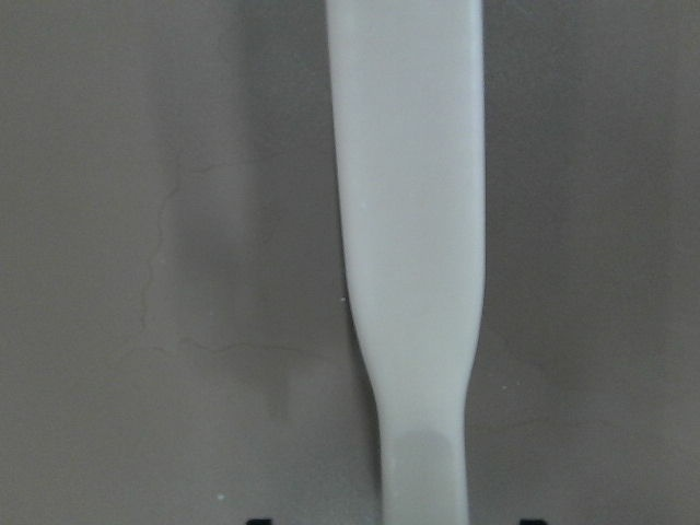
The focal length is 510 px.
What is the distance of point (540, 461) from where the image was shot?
0.199 m

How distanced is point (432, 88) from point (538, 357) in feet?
0.384

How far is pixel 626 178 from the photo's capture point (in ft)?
0.594

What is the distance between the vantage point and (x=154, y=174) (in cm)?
19.3

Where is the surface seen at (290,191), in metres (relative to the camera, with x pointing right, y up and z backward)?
(-0.023, 0.026, -0.191)

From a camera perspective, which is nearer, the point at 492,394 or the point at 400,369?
the point at 400,369

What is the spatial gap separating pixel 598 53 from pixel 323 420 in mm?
170

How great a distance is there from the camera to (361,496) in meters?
0.207

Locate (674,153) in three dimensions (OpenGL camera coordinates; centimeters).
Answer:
(11.4, 3.8, -17.9)

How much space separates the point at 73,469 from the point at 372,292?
0.538 feet

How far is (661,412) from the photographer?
0.193 metres

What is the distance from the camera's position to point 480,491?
203 millimetres

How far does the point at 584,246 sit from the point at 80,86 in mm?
197

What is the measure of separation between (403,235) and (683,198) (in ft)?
0.377

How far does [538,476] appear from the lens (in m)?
0.200

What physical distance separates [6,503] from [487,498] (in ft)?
0.676

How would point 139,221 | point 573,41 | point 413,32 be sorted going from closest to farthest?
point 413,32
point 573,41
point 139,221

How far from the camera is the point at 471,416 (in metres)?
0.199

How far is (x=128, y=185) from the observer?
194 mm

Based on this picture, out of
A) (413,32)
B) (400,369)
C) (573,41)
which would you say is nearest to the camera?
(413,32)

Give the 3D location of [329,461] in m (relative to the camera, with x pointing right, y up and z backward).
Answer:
(-0.009, -0.082, -0.206)

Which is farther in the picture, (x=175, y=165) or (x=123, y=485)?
(x=123, y=485)
